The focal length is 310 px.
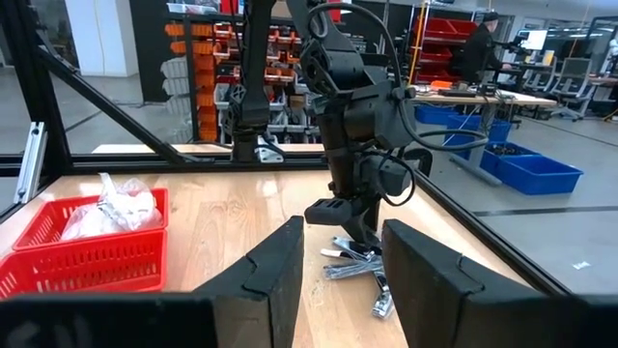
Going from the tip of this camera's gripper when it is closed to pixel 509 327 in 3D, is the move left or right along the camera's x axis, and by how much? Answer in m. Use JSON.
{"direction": "right", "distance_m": 0.019}

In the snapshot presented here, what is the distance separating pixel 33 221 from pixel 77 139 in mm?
3091

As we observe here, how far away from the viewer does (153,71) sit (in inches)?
148.86

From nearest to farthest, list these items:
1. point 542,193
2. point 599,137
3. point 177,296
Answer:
point 177,296, point 542,193, point 599,137

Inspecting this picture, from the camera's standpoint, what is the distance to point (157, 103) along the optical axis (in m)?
3.940

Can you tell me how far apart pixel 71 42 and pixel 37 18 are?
17.014ft

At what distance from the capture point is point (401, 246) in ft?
0.284

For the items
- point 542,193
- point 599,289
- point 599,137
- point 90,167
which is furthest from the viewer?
point 599,137

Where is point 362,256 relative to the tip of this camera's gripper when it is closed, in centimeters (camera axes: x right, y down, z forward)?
(5.9, 9.1, 31.6)

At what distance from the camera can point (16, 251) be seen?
310 millimetres

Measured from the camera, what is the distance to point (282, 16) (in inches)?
80.01

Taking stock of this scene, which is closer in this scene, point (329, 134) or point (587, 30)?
point (329, 134)

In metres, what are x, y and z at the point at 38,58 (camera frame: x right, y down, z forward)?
(-0.461, -0.198, 0.527)

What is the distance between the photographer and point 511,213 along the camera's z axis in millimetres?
2275

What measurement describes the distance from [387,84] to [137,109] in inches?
157.26

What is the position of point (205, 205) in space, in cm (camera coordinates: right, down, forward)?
(-18.3, 5.1, 54.2)

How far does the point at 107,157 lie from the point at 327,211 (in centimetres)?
53.4

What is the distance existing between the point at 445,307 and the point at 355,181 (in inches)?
13.95

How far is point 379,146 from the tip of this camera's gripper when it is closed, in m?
0.271

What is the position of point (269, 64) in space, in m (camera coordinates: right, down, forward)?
(-0.285, -0.775, 2.179)

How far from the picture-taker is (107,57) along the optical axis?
4551 millimetres

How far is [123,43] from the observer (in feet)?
14.704

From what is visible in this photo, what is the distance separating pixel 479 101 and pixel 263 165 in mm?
2262

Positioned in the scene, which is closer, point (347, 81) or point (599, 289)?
point (347, 81)

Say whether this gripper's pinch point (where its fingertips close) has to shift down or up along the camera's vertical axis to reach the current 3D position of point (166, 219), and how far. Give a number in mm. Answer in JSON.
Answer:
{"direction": "down", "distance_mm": 37}

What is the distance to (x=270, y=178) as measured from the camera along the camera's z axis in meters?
0.658

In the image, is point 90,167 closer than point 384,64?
Yes
